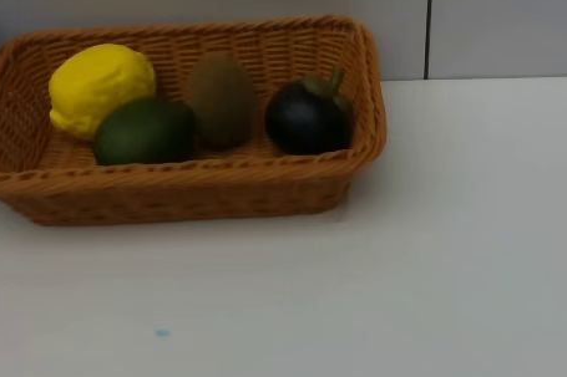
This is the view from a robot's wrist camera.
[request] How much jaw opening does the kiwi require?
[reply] About 52 mm.
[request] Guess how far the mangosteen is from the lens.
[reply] Looks like 544 mm.
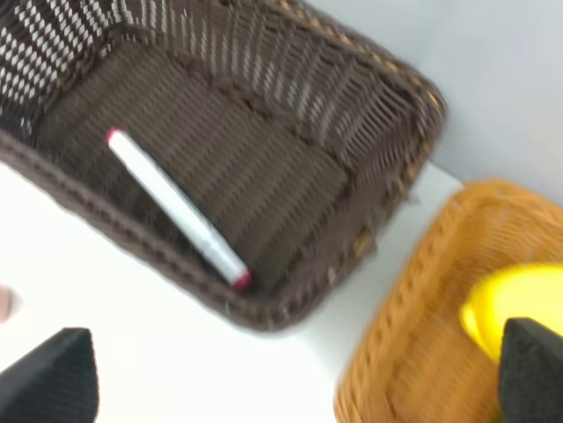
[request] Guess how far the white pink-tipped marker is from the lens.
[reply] Looks like 391 mm.
